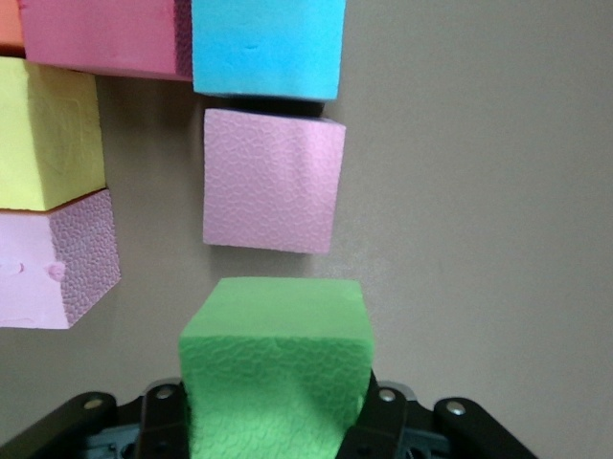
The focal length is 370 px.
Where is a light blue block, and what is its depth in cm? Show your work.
Pixel: (275, 48)
Opposite edges: (193, 50), (340, 50)
Span in the image = 340 - 193 = 147 px
Actual span ≈ 5.9 cm
Distance from the camera = focal length · actual span / span in the image = 370 · 5.9 / 147 = 14.9 cm
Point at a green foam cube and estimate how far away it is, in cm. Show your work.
Pixel: (275, 351)
Opposite edges: (181, 368), (370, 368)
Span in the image = 370 - 181 = 189 px
Actual span ≈ 5.6 cm
Distance from the camera = focal length · actual span / span in the image = 370 · 5.6 / 189 = 11.0 cm
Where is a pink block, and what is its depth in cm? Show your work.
Pixel: (271, 166)
Opposite edges: (263, 248), (275, 115)
Span in the image = √((275 - 263)² + (248 - 115)²) = 134 px
Actual span ≈ 5.9 cm
Distance from the camera = focal length · actual span / span in the image = 370 · 5.9 / 134 = 16.3 cm
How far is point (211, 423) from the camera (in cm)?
11.3
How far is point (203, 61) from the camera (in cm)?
15.0
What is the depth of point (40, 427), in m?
0.10
